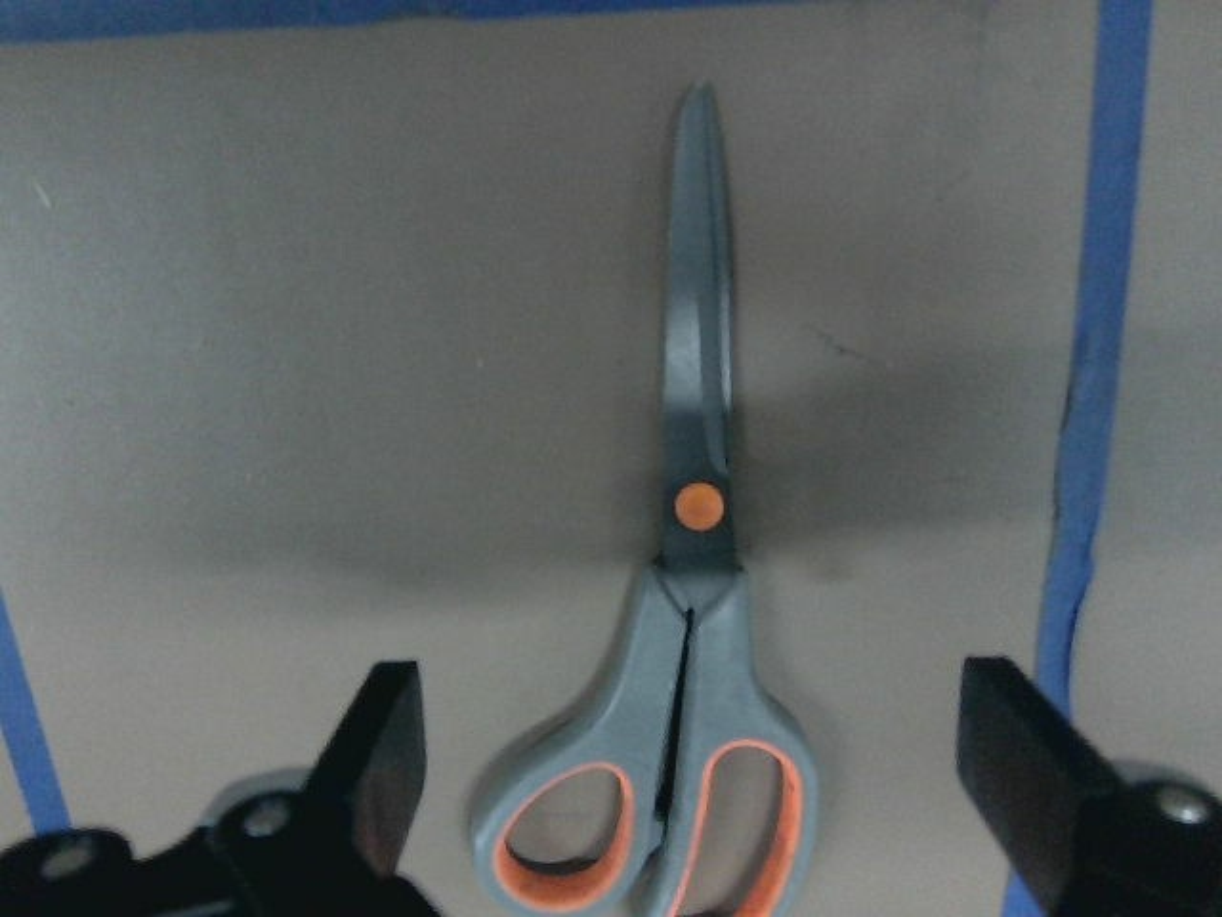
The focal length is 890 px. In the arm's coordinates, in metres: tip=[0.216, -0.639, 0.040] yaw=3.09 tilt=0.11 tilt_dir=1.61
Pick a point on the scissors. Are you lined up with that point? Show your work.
Scissors: pixel (697, 505)
Where the gripper would land: (680, 579)
Offset right in the picture: about 0.003 m
Offset up in the picture: about 0.018 m
Picture right, in the arm's axes = (cos(yaw), sin(yaw)) = (cos(3.09), sin(3.09)) = (-0.999, 0.052)
Picture up, in the arm's axes = (-sin(yaw), cos(yaw)) = (-0.052, -0.999)
Move = offset right * picture right + offset up * picture up = 0.003 * (-0.999, 0.052) + 0.018 * (-0.052, -0.999) = (-0.004, -0.018) m
Goal = tip + move = (0.216, -0.639) + (-0.004, -0.018) = (0.212, -0.657) m
Distance to move = sqrt((-0.004)^2 + (-0.018)^2) = 0.018 m
Lined up (within 0.02 m)? 0.018 < 0.02, so yes
